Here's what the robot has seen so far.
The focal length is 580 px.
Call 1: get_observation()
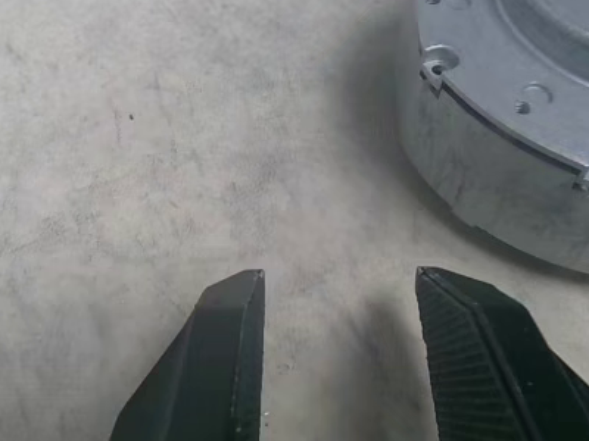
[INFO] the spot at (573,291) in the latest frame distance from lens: 113 millimeters.
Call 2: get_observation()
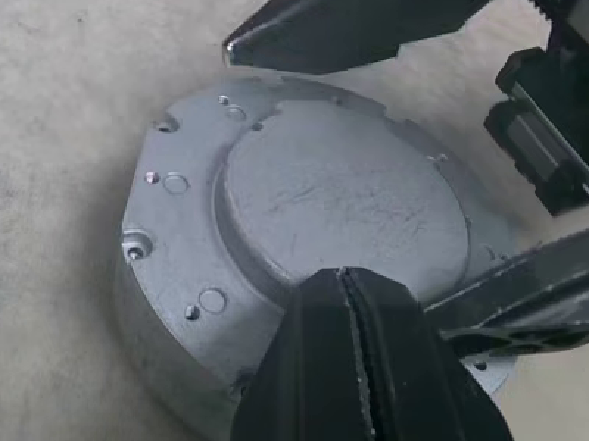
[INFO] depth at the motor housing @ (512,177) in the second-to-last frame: 97 millimeters.
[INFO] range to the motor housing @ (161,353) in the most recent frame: 100 millimeters.
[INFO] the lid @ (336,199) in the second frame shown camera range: 115 millimeters.
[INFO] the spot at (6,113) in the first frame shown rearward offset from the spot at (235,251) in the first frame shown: 24 millimeters.
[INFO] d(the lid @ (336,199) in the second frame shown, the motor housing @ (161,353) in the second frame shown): 44 millimeters.
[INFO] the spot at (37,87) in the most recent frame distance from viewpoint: 158 millimeters.
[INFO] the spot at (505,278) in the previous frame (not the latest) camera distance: 113 millimeters.
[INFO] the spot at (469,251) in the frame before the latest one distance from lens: 116 millimeters.
